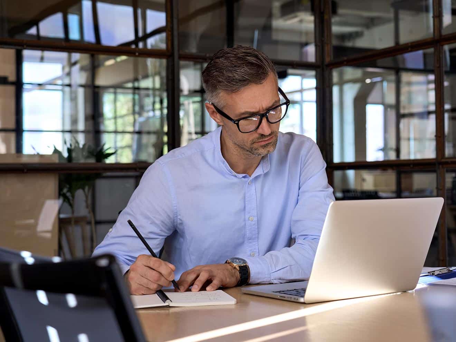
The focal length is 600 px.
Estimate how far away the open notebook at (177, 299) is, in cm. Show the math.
Opposite edges: (131, 300), (232, 296)
Physical size ~ 23.8 cm
Size in the image = sqrt((232 - 131)**2 + (300 - 296)**2) = 101 px
Distance = focal length * physical size / size in the image = 600 * 23.8 / 101 = 141.4 cm
